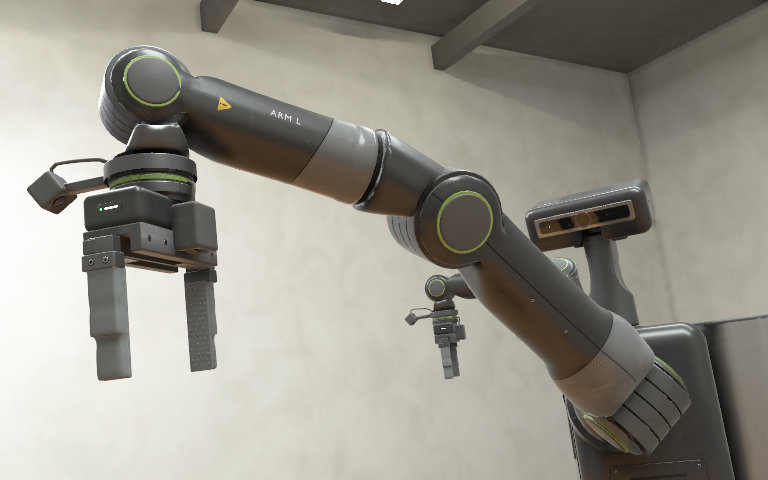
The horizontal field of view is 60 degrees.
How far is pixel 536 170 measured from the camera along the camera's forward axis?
670.2cm

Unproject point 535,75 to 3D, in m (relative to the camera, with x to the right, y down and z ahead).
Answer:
(1.590, -1.726, 7.004)

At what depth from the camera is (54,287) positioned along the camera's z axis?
4196 millimetres

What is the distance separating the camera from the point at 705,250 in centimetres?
702.1

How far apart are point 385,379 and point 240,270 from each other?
1.442 m

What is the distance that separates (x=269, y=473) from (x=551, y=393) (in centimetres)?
280.0

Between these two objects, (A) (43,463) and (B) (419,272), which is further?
(B) (419,272)

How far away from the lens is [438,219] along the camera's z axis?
0.604 meters

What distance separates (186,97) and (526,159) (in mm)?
6379

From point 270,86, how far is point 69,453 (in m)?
2.993

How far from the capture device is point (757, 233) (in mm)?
6559

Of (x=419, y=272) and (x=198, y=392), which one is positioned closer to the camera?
(x=198, y=392)

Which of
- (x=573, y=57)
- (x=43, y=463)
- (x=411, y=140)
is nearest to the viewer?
(x=43, y=463)

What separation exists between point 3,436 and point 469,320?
358.4 centimetres

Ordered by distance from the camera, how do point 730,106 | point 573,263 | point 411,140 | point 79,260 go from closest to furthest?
1. point 573,263
2. point 79,260
3. point 411,140
4. point 730,106

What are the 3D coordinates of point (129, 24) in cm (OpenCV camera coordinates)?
(-183.8, -155.6, 482.1)

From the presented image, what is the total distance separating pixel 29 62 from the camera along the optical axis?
440.7cm

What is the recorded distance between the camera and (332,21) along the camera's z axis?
577.6cm

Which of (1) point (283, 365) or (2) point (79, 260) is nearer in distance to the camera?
(2) point (79, 260)

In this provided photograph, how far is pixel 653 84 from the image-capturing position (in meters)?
7.545

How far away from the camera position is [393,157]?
0.588m

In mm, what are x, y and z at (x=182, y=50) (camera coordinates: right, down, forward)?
(-1507, -1417, 4991)

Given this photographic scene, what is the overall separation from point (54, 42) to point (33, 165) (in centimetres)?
89.0
